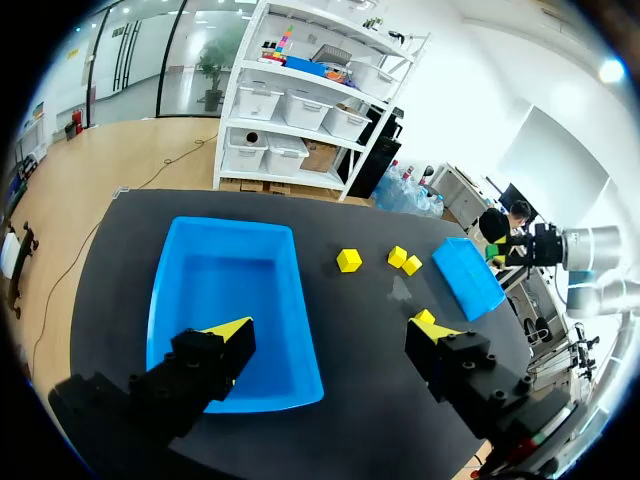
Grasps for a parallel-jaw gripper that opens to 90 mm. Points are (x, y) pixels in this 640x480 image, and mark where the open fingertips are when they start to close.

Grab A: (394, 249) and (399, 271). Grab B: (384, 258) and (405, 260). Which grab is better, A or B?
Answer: A

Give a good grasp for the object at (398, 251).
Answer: [[386, 247], [396, 270]]

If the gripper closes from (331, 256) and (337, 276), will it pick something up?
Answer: No

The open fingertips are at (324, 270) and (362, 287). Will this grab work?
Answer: No

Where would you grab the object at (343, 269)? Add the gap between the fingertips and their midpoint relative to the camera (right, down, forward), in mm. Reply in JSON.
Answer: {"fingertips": [[328, 256], [364, 272]], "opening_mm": 73, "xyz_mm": [31, 37, 382]}

